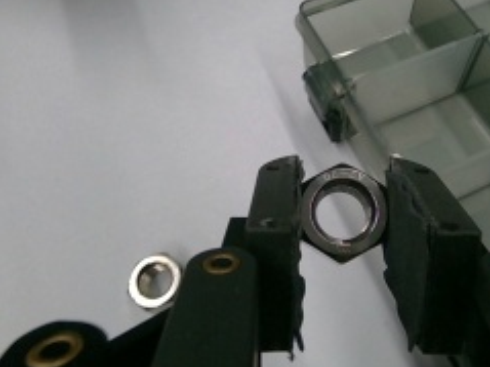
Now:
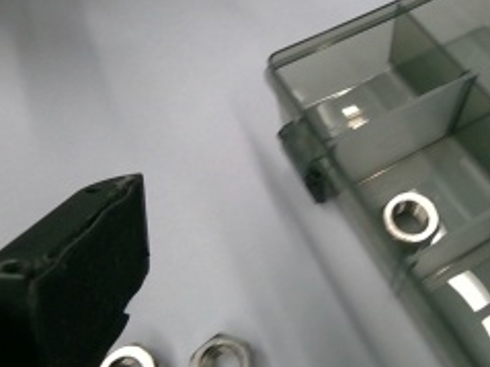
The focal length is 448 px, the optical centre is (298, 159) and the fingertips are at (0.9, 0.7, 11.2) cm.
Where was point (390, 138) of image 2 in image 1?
[405, 87]
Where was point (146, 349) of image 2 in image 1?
[173, 258]
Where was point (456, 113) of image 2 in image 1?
[467, 70]
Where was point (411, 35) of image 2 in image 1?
out of view
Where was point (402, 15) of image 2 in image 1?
out of view
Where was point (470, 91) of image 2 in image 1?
[482, 48]
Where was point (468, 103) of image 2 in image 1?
[479, 61]
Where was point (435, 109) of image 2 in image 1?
[448, 64]
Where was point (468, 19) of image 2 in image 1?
out of view
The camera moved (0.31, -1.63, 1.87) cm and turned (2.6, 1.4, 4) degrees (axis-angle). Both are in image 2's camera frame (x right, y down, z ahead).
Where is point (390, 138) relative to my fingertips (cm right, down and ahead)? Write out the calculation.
In image 1: (405, 87)
Lens distortion: small
Corrected for the turn = (405, 87) rotated by (-2.6, -1.4, -4) degrees = (388, 101)
Disparity in y = 101 − 138 = -37 px
Pixels from centre = 101 − 159 = -58 px
Depth = (focal length × move down − pixels from centre × move ahead) / disparity = (448 × (-1.63) − (-58) × 1.87) / (-37) = (-730.24 − (-108.46)) / (-37) = -621.78 / (-37) = 16.8 cm
Right of the camera = (x − centre x) × depth / focal length = (390 − 298) × 16.8 / 448 = 3.5 cm
Down from the camera = (y − centre y) × depth / focal length = (138 − 159) × 16.8 / 448 = -0.8 cm
Offset = (right, down, depth) − fingertips = (3.5, -0.8, 16.8) − (0.9, 0.7, 11.2) = (2.6, -1.5, 5.6) cm
Between the fingers? no
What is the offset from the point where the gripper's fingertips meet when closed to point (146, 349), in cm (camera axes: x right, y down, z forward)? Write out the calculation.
In image 1: (173, 258)
Lens distortion: small
Corrected for the turn = (173, 258) rotated by (-2.6, -1.4, -4) degrees = (168, 289)
Disparity in y = 289 − 349 = -60 px
Pixels from centre = 289 − 159 = 130 px
Depth = (focal length × move down − pixels from centre × move ahead) / disparity = (448 × (-1.63) − 130 × 1.87) / (-60) = (-730.24 − 243.1) / (-60) = -973.34 / (-60) = 16.2 cm
Right of the camera = (x − centre x) × depth / focal length = (146 − 298) × 16.2 / 448 = -5.5 cm
Down from the camera = (y − centre y) × depth / focal length = (349 − 159) × 16.2 / 448 = 6.9 cm
Offset = (right, down, depth) − fingertips = (-5.5, 6.9, 16.2) − (0.9, 0.7, 11.2) = (-6.4, 6.2, 5.0) cm
Between the fingers? no
